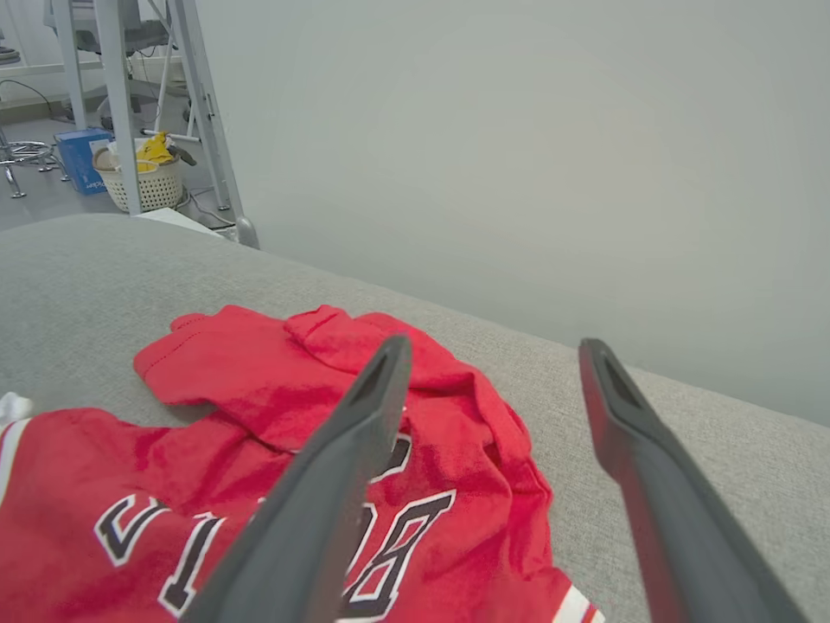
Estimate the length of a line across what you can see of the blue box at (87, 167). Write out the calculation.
Actual span ~ 21.4 cm
Endpoints: (82, 130), (92, 193)
Apparent span = sqrt((92 - 82)**2 + (193 - 130)**2) = 64 px
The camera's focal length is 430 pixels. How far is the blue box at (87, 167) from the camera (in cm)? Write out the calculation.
Depth = focal length * actual span / apparent span = 430 * 21.4 / 64 = 143.8 cm
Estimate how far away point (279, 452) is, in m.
0.228
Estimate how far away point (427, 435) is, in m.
0.207
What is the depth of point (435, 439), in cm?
20.8
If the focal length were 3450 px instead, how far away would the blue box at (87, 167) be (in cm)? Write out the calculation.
Depth = focal length * actual span / apparent span = 3450 * 21.4 / 64 = 1153.6 cm
